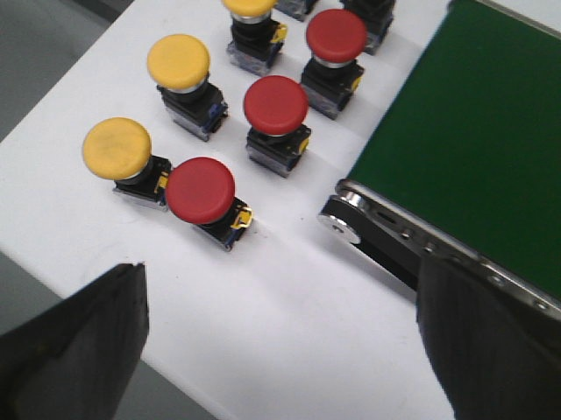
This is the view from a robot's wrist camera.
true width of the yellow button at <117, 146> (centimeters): 3.7
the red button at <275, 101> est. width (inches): 1.5
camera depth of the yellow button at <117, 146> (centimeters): 24.2
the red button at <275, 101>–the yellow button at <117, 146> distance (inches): 3.7
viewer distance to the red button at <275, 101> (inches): 9.8
